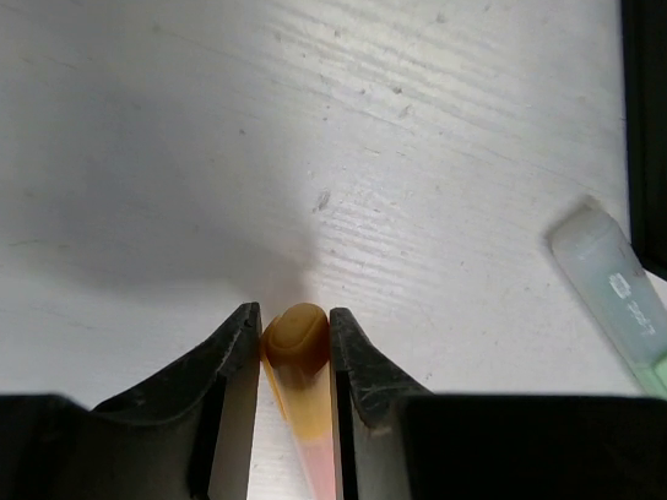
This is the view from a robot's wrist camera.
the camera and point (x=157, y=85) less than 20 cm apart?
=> Yes.
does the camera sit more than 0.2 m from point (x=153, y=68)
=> No.
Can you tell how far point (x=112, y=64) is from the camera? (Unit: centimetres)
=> 13.1 cm.
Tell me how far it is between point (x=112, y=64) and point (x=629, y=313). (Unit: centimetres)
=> 19.8 cm.
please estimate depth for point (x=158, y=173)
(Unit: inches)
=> 5.7 in.
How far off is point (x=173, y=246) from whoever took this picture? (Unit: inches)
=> 6.1 in.
